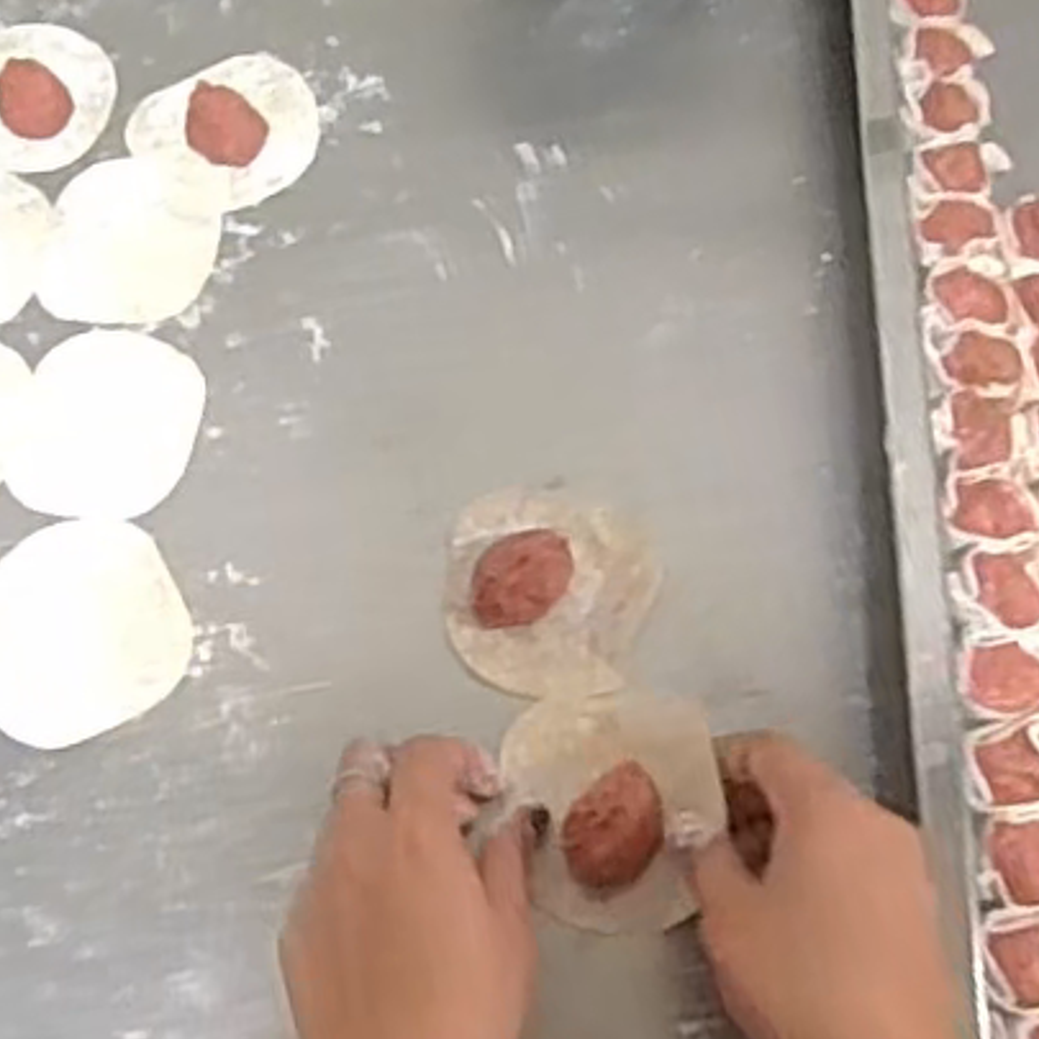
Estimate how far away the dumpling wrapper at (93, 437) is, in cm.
59.2
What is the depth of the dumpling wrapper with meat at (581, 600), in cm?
53.5
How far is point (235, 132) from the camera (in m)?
0.64
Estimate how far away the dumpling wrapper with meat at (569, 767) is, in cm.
49.2
